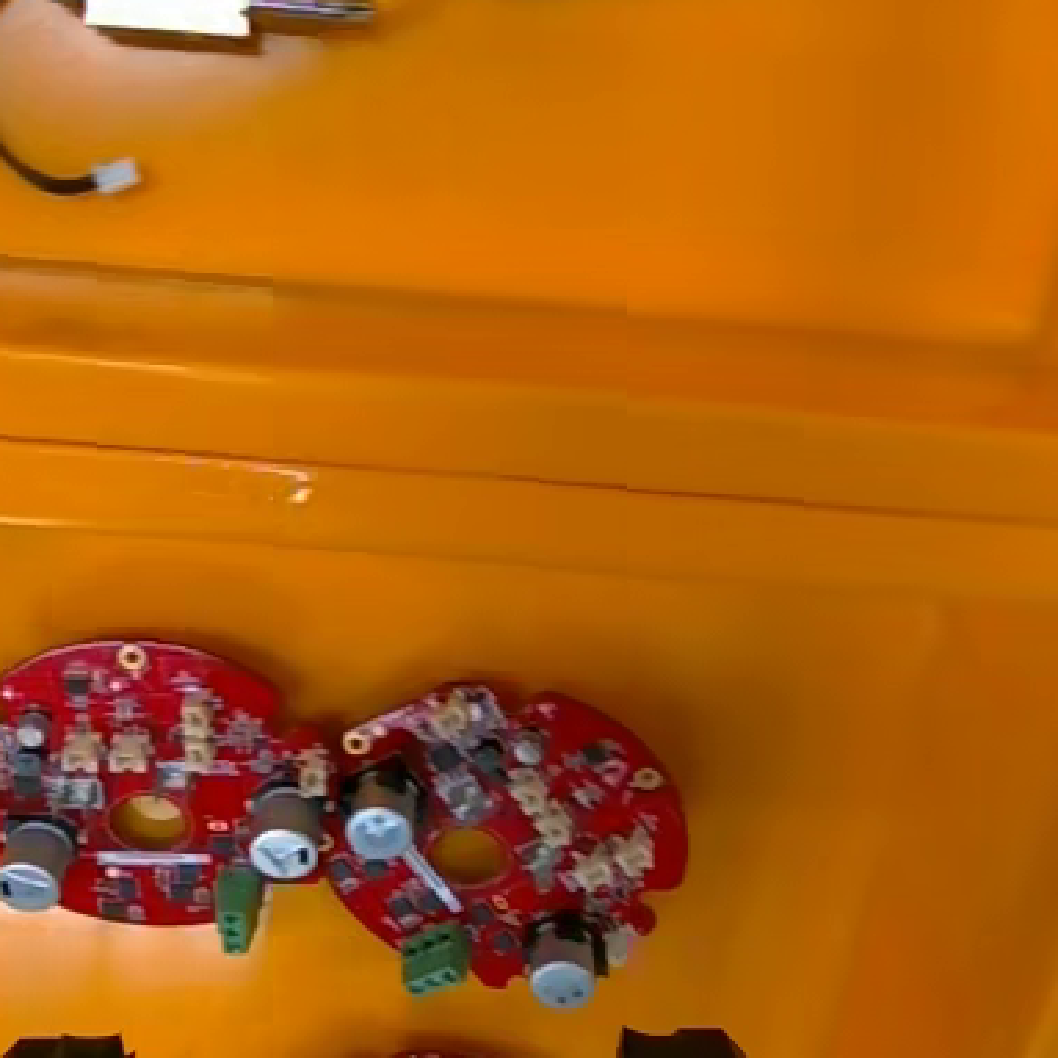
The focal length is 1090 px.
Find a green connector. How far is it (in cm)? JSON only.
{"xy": [432, 959], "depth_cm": 27.8}
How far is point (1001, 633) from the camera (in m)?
0.239
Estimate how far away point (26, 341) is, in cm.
17.9
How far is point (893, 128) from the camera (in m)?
0.219
